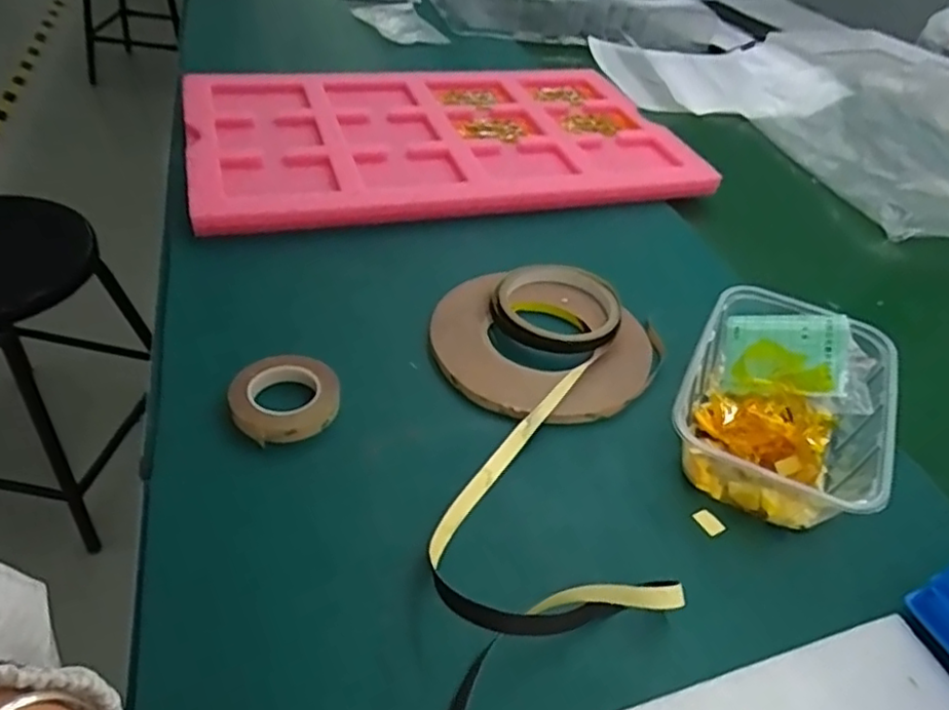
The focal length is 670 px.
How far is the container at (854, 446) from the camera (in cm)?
42.3
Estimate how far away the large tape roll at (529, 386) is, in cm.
47.4
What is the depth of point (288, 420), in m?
0.402
